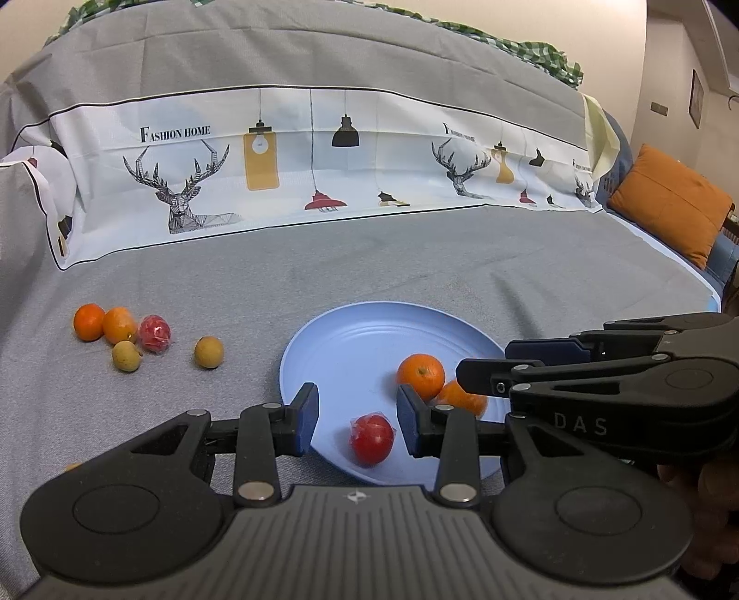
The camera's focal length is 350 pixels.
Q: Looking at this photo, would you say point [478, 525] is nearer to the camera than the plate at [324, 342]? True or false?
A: true
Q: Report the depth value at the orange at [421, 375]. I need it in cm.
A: Somewhere near 25.6 cm.
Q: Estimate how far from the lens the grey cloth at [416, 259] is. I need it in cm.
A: It's roughly 47.7 cm from the lens.
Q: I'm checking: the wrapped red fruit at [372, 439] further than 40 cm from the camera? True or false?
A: false
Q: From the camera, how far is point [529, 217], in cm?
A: Maybe 75.2 cm.
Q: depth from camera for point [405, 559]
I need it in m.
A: I'd estimate 0.043 m.
